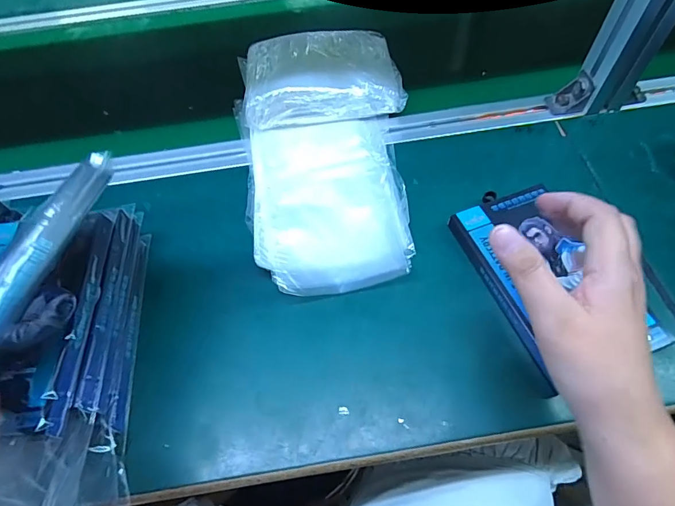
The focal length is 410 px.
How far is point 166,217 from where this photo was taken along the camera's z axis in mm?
410

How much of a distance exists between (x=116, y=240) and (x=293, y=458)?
0.726ft

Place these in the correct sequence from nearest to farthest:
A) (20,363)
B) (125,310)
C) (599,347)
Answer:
(599,347) → (20,363) → (125,310)

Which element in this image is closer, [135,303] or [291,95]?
[135,303]

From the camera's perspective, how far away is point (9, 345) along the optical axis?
26.8 centimetres

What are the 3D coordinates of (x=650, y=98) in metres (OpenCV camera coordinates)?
(0.348, -0.172, 0.453)

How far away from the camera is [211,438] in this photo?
30.0 centimetres

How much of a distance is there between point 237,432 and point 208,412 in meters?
0.03

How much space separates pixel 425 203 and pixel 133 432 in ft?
1.00

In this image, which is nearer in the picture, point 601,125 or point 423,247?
point 423,247

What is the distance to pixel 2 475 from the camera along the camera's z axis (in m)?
0.25

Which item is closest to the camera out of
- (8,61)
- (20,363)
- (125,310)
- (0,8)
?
(20,363)

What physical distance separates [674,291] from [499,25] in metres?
0.59

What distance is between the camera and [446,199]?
1.274 ft

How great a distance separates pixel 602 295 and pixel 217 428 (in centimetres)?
26.9

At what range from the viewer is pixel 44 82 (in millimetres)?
578

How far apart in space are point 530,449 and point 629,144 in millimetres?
328

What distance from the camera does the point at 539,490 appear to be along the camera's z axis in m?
0.39

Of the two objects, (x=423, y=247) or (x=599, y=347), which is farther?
(x=423, y=247)

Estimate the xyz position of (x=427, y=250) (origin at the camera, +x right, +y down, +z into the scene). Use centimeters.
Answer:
(8.1, -0.2, 36.5)

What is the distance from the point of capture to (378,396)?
1.009 ft

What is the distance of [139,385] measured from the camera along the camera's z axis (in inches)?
12.39

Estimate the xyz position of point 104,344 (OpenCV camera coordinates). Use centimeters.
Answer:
(-17.1, 6.7, 29.8)
